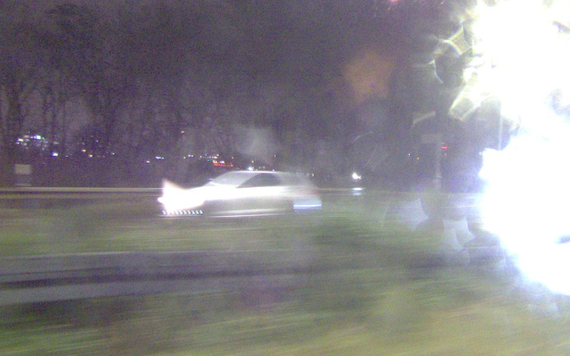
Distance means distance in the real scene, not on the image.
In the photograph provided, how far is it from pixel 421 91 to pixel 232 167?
1326 centimetres

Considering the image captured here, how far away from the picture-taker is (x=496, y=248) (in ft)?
16.1

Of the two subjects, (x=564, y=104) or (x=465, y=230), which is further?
(x=564, y=104)

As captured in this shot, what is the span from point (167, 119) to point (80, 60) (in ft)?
37.6

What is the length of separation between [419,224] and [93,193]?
1110cm

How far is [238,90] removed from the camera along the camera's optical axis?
2127 centimetres

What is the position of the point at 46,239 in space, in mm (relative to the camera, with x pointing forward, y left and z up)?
(3311, 1617, -407)

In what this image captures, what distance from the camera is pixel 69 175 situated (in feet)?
50.2

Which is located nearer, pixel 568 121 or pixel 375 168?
pixel 568 121

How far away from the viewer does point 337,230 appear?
13.1 feet

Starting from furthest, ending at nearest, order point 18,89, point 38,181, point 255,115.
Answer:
point 18,89
point 255,115
point 38,181

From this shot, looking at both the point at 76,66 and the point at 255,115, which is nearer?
the point at 255,115

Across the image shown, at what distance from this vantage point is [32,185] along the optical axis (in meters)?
12.9

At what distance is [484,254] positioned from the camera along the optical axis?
445cm

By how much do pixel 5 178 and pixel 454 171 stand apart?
2426 cm

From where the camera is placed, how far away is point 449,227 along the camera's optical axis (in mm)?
4830

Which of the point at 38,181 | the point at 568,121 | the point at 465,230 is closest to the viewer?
the point at 465,230

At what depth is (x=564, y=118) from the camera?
6481 mm

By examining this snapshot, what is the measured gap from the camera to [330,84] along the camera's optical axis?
19.4 meters

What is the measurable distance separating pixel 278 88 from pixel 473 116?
1127 inches

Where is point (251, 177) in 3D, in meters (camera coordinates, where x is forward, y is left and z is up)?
(12.21, 0.86, 0.01)

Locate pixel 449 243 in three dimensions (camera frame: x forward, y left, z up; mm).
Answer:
(4448, -1675, -645)

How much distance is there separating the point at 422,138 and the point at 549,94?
12221mm
